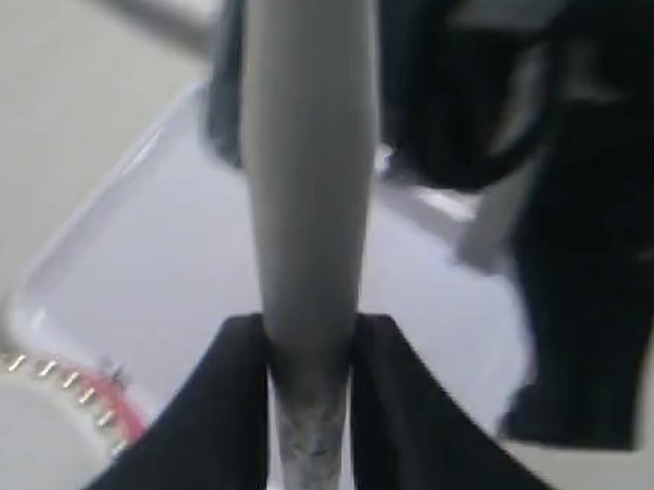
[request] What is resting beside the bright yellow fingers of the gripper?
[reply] The gripper fingers are black, not yellow
[request] In terms of depth, which comes first from the camera: pixel [115, 58] or pixel [28, 323]? Use a full sentence.
[reply] In the depth comparison of pixel [115, 58] and pixel [28, 323], the closer one is pixel [28, 323].
[request] Where along the depth axis is the tray seen at [167, 235], counting from the camera? Use a full sentence.
[reply] The photo places the tray seen at [167, 235] at a depth of 43.8 centimetres.
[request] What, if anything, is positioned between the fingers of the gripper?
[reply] A long, pale grey, tapered object
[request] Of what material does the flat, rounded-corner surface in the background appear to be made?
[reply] Apparently plastic
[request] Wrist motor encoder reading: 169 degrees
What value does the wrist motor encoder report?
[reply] The wrist motor encoder reports 169 degrees.
[request] how far away is pixel [91, 222] from the camera in this shot
Use a full sentence.
[reply] In this image, the depth of pixel [91, 222] is roughly 43.7 centimetres.
[request] Along the viewing direction, how far away is pixel [199, 129]? Use a full sentence.
[reply] Seen from the camera, pixel [199, 129] lies at a depth of 46.6 centimetres.
